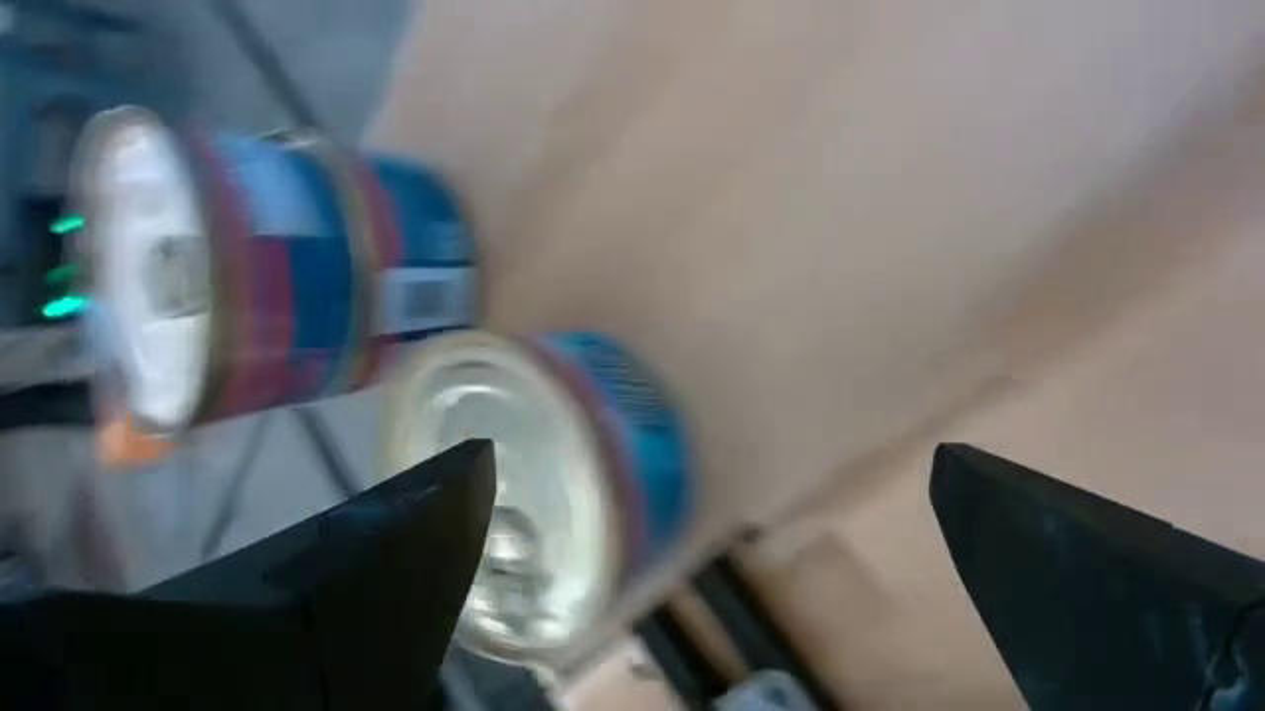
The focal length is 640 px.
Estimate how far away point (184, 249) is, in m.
0.150
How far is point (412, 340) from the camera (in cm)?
19.5
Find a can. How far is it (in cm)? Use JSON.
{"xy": [550, 394], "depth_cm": 13.7}
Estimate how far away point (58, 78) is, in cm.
225.6
